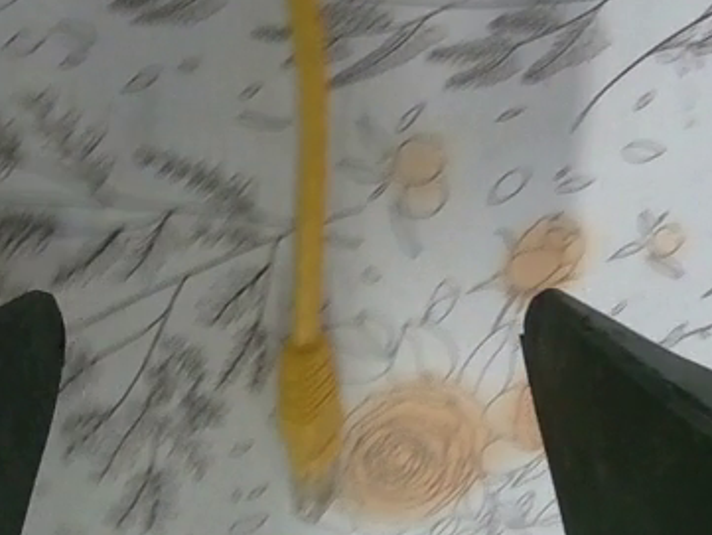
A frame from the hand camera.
What is the Euclidean distance between the spot at pixel (127, 354) and the spot at pixel (361, 295)? (Unit: millimetres) Roughly is fine. Leave out the unit. -> 50
Give the depth of the spot at pixel (342, 464) relative to the camera. (Unit: millimetres) Roughly is fine. Leave out the unit. -> 200
Out of the spot at pixel (503, 366) and the spot at pixel (622, 20), which is closer in? -> spot at pixel (622, 20)
What is the depth value of the spot at pixel (127, 354)? (Unit: millimetres) Roughly is fine. Leave out the unit. -> 174
Can you tell how much farther the camera is from the spot at pixel (54, 149) than from the spot at pixel (570, 496)? (Unit: millimetres) Roughly is fine. Leave out the unit. -> 22
Can you measure the spot at pixel (342, 464) to the spot at pixel (54, 149)? (Unit: millimetres) Roughly is fine. Leave out the unit. -> 97
Depth reading at the spot at pixel (361, 295)? (Unit: millimetres) Roughly is fine. Leave out the unit. -> 183
